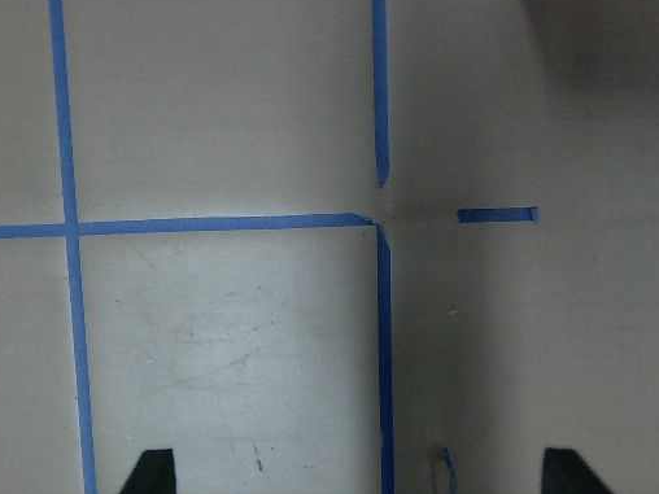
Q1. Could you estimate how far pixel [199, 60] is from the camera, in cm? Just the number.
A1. 44.6

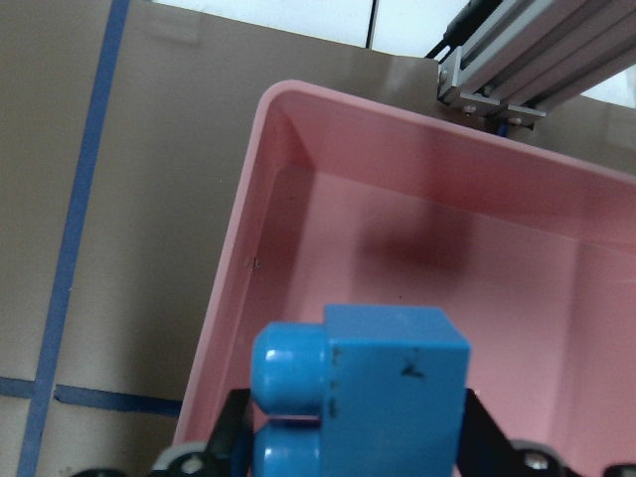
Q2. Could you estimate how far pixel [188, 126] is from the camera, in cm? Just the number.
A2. 28.3

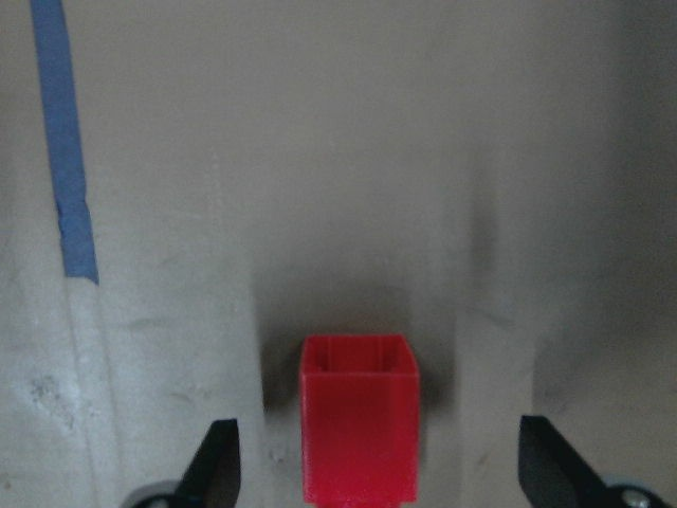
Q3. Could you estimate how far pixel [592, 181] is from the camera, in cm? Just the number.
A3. 15.2

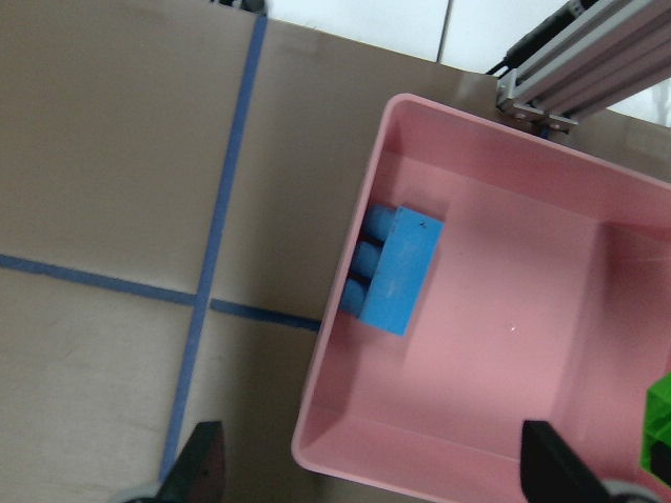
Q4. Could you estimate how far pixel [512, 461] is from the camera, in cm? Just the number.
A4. 42.5

